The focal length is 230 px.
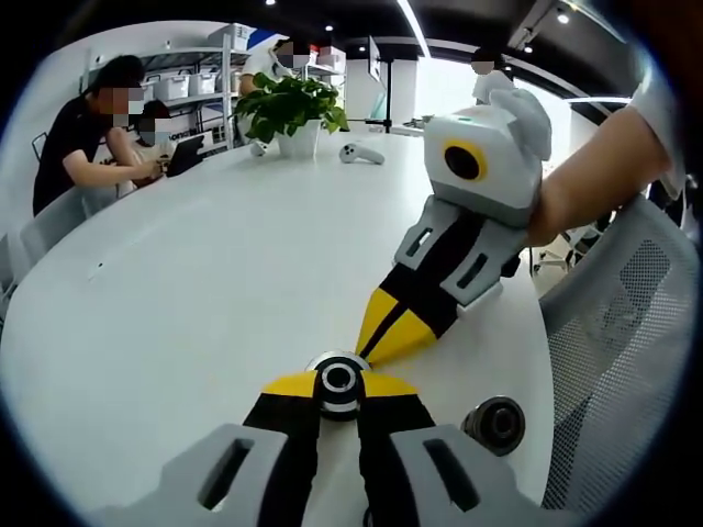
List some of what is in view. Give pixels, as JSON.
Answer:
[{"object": "mesh chair", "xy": [615, 331]}]

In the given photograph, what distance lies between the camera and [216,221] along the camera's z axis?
1.058 feet

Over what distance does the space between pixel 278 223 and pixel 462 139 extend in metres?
0.263

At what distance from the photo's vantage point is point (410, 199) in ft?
1.288

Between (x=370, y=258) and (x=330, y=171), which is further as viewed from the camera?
(x=330, y=171)

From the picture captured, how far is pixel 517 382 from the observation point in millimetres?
128

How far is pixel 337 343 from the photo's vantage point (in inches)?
6.46

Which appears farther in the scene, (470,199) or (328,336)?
(328,336)

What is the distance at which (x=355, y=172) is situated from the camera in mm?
525

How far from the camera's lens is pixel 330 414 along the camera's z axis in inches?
4.39

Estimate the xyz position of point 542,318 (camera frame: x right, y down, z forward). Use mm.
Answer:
(202, 53, 178)

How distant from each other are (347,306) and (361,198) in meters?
0.249

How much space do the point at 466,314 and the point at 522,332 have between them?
109 millimetres

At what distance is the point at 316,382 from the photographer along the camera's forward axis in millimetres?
102

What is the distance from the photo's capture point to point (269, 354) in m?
0.153

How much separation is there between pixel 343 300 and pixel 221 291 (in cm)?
11.9

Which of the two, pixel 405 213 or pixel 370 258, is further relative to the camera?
pixel 405 213

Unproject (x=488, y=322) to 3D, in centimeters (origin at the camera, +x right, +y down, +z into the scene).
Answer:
(12.4, 4.8, 17.8)
